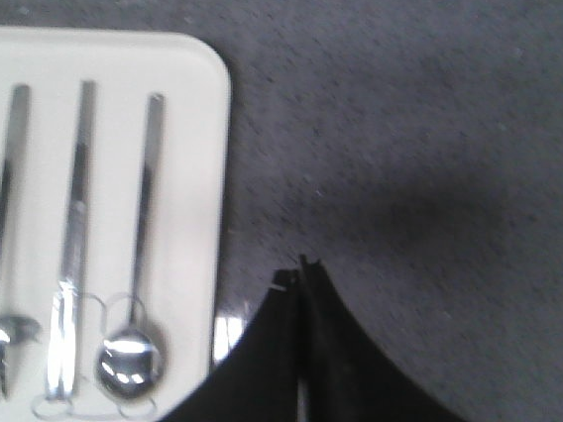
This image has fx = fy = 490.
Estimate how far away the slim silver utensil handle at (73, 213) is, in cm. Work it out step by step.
Actual size ≈ 18.2 cm
Edges: (58, 399), (84, 82)
Apparent size = √((84 - 58)² + (399 - 82)²) = 318 px
Distance = focal length · actual size / apparent size = 490 · 18.2 / 318 = 28.0 cm
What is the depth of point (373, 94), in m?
0.306
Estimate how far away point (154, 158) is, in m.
0.292
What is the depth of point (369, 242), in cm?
29.6
